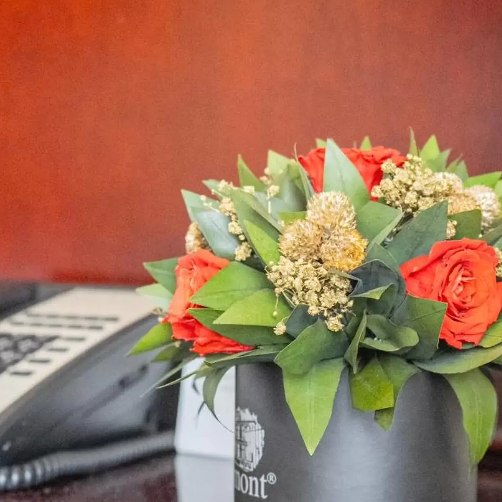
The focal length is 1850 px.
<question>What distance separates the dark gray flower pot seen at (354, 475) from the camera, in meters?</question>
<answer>approx. 0.886 m</answer>
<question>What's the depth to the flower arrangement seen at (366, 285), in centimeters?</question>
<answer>approx. 87.2 cm</answer>
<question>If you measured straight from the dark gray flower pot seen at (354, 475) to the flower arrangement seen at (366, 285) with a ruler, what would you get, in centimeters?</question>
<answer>approx. 9.2 cm</answer>
